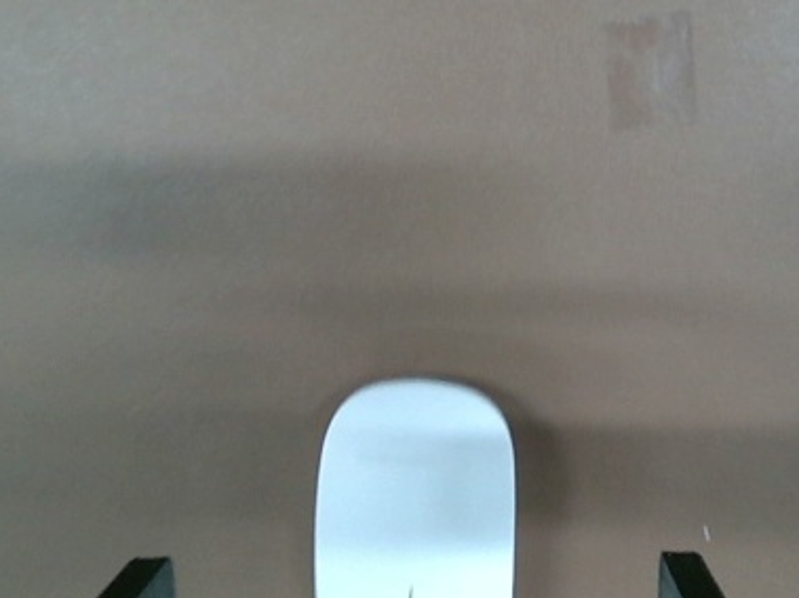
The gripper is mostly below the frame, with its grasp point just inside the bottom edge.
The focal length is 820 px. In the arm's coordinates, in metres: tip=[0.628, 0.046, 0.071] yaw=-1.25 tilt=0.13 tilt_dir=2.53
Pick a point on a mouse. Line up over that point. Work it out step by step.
Mouse: pixel (416, 483)
Going straight down, the gripper lands at: (465, 429)
Error right in the picture ≈ -0.014 m
Error up in the picture ≈ -0.016 m
Picture right, in the arm's axes = (cos(yaw), sin(yaw)) = (cos(-1.25), sin(-1.25)) = (0.315, -0.949)
Picture up, in the arm's axes = (-sin(yaw), cos(yaw)) = (0.949, 0.315)
Move = error right × picture right + error up × picture up = -0.014 × (0.315, -0.949) + (-0.016) × (0.949, 0.315) = (-0.020, 0.008) m
New position = tip + move = (0.628, 0.046) + (-0.020, 0.008) = (0.608, 0.054) m
Length of the move = √((-0.020)² + 0.008²) = 0.022 m
Lined up before the move (within 0.02 m)? 0.022 ≥ 0.02, so no
